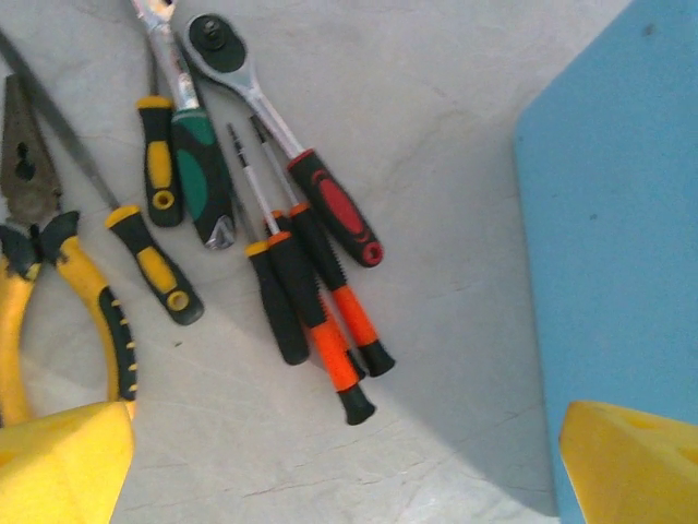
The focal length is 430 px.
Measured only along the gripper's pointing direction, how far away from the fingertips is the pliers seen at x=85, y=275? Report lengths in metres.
Approx. 0.096 metres.

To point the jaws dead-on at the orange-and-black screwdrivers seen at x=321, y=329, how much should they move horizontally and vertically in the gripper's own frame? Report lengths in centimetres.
The sideways and vertical offset from the gripper's axis to the orange-and-black screwdrivers seen at x=321, y=329 is 1.1 centimetres to the left and 4.2 centimetres down.

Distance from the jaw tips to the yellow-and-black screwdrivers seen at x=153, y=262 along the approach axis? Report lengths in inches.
The yellow-and-black screwdrivers seen at x=153, y=262 is 4.1 inches ahead.

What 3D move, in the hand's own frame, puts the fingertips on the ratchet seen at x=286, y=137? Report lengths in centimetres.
The hand-frame displacement from the fingertips to the ratchet seen at x=286, y=137 is 2.9 centimetres to the left, 3.5 centimetres up and 15.2 centimetres forward.

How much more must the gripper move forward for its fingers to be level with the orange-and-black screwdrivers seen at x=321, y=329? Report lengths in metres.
Approx. 0.098 metres.

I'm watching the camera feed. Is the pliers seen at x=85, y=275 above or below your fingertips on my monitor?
In the picture, the pliers seen at x=85, y=275 is above the fingertips.

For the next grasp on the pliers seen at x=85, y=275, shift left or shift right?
That's left.

